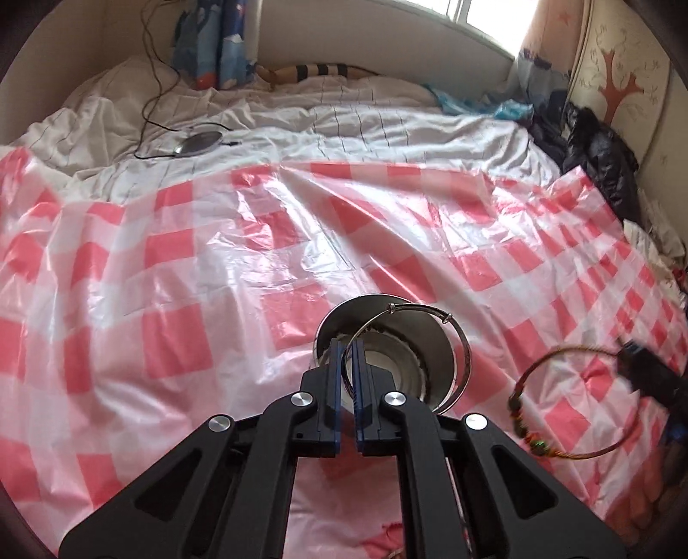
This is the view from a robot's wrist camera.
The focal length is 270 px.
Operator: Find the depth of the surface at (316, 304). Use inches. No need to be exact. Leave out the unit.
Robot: 9
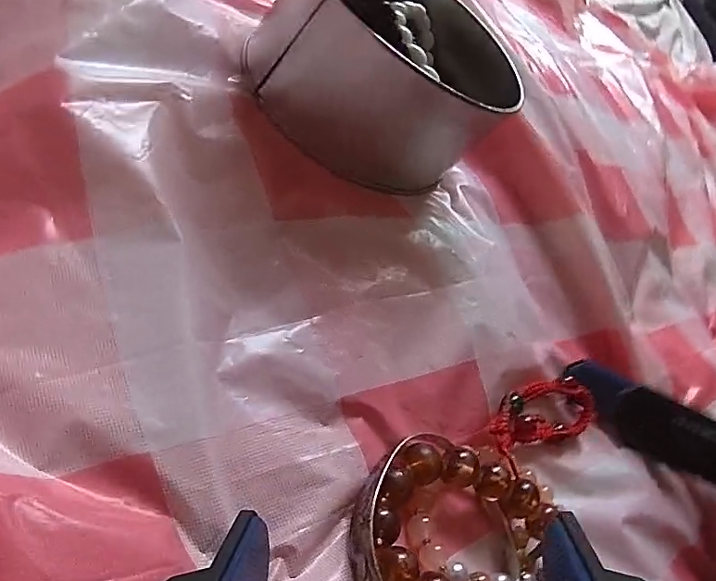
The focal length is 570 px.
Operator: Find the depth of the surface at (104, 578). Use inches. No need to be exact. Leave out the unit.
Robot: 3
